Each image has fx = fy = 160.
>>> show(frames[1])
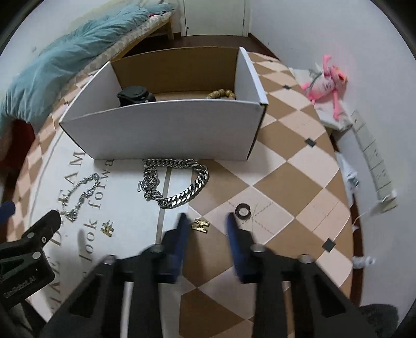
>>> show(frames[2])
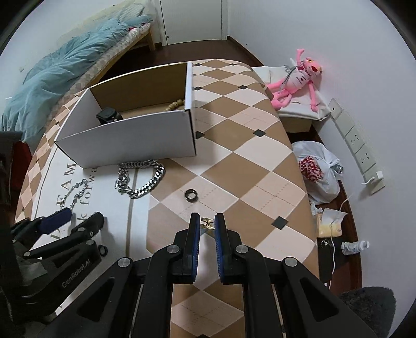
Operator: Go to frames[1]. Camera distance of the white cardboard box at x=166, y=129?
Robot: 4.6 inches
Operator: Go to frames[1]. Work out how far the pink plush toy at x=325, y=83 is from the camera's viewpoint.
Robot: 19.6 inches
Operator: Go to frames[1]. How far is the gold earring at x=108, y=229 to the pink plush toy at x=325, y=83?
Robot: 35.0 inches
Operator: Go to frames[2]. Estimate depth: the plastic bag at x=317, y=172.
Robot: 18.5 inches
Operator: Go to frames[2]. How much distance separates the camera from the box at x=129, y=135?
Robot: 5.8 inches
